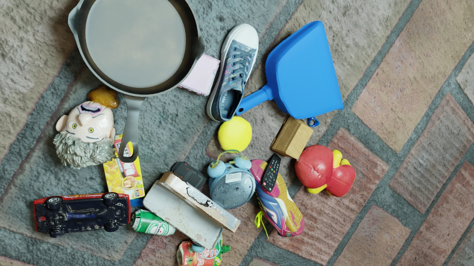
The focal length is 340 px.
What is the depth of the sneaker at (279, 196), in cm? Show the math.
Edges: (253, 159), (294, 236)
True span across the view ≈ 23.5 cm
Apparent span = √((294 − 253)² + (236 − 159)²) = 87 px
Distance = focal length × true span / apparent span = 340 × 23.5 / 87 = 91.8 cm
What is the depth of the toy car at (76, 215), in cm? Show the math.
Edges: (34, 218), (130, 209)
True span across the view ≈ 20.6 cm
Apparent span = √((130 − 34)² + (218 − 209)²) = 96 px
Distance = focal length × true span / apparent span = 340 × 20.6 / 96 = 73.0 cm
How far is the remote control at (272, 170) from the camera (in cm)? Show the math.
Edges: (277, 155), (265, 189)
True span across the view ≈ 9.5 cm
Apparent span = √((277 − 265)² + (189 − 155)²) = 36 px
Distance = focal length × true span / apparent span = 340 × 9.5 / 36 = 89.7 cm
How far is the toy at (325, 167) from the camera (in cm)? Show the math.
Edges: (295, 171), (355, 171)
True span across the view ≈ 17.2 cm
Apparent span = 355 − 295 = 60 px
Distance = focal length × true span / apparent span = 340 × 17.2 / 60 = 97.5 cm
